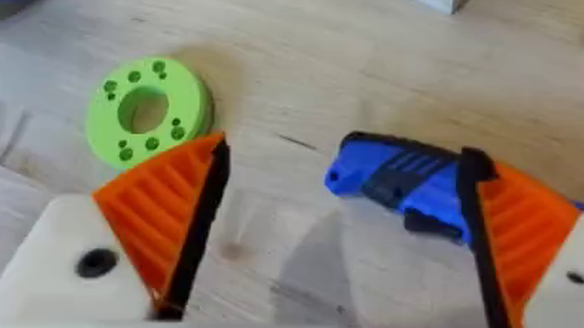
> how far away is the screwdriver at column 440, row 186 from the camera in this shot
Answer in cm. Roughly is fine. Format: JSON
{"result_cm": 30}
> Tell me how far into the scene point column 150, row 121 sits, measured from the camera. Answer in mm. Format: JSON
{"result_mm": 392}
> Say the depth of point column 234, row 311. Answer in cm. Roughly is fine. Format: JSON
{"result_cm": 34}
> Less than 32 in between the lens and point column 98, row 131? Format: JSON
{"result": true}
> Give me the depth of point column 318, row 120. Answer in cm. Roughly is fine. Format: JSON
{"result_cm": 37}
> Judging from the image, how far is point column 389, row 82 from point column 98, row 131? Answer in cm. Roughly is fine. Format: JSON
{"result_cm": 21}
